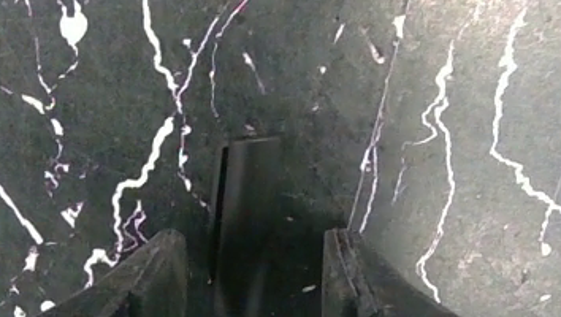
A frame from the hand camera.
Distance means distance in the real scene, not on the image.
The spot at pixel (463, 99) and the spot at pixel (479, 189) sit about 2.0 cm from each other.
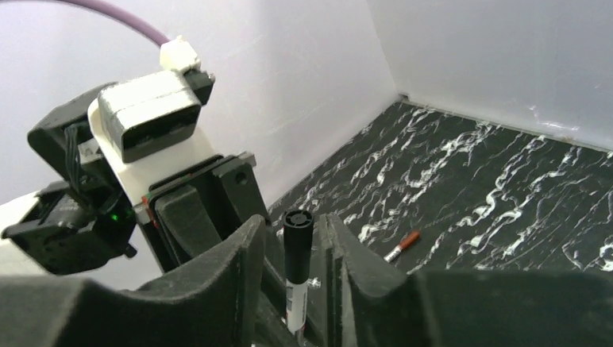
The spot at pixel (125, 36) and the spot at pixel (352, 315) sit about 66.9 cm from each other.
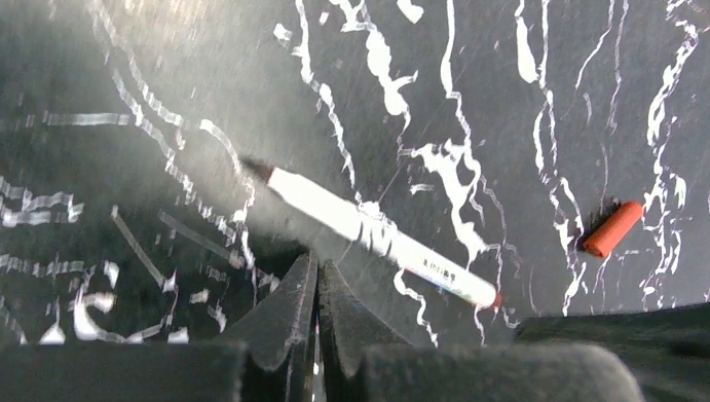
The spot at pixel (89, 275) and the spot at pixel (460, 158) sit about 13.6 cm from each other.
